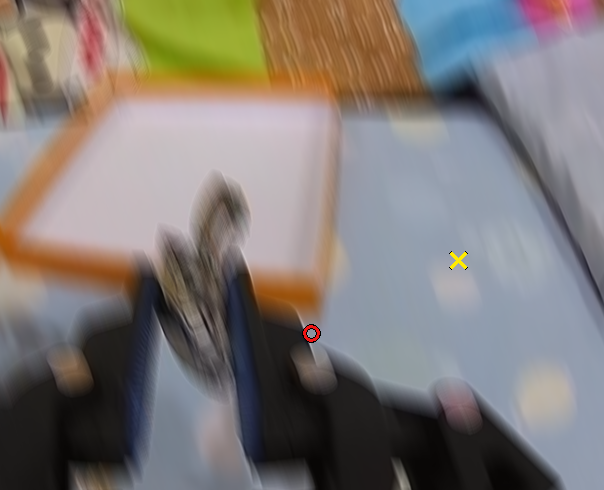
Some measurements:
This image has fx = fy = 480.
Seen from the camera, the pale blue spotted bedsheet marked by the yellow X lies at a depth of 29.0 cm.
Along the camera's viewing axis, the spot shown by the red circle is 25.8 cm out.
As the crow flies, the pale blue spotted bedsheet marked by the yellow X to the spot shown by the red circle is 10.4 cm.
